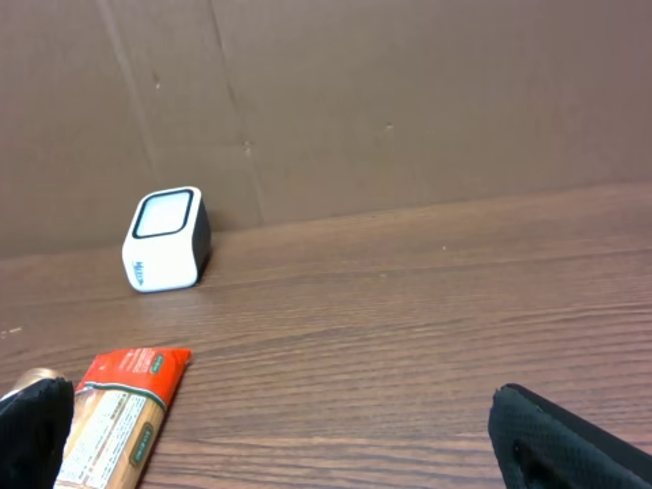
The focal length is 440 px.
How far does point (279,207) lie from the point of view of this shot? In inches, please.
Its depth is about 25.8 inches.
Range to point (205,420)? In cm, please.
Roughly 33.5 centimetres from the viewpoint.
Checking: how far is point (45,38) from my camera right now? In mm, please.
I'd say 561 millimetres.
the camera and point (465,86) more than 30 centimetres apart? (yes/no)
yes
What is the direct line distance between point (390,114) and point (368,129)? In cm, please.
The distance is about 3.3 centimetres.
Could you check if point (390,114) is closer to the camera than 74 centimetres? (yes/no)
yes
